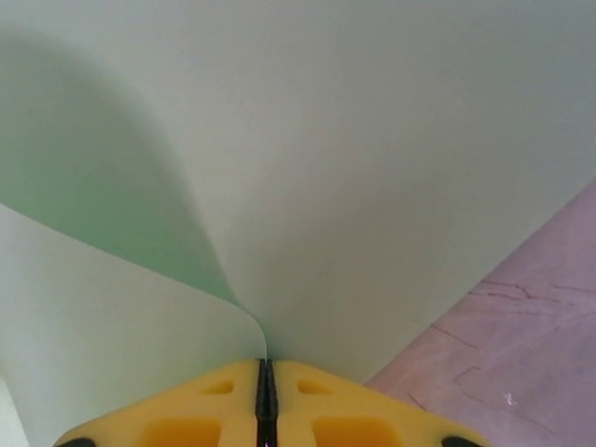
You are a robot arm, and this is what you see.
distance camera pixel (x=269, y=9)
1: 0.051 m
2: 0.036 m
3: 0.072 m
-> 3: 0.072 m
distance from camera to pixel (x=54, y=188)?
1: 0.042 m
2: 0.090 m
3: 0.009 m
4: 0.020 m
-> 2: 0.090 m
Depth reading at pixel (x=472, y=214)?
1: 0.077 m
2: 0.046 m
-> 1: 0.077 m
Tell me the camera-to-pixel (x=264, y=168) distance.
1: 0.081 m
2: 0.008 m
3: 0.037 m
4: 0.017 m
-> 1: 0.081 m
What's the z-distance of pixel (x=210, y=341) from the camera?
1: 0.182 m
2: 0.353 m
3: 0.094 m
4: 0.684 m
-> 3: 0.094 m
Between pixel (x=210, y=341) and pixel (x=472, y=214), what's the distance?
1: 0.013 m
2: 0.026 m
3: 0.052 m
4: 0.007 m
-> 3: 0.052 m
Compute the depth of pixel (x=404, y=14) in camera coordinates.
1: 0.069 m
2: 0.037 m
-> 1: 0.069 m
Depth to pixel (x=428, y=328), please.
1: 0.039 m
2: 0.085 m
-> 2: 0.085 m
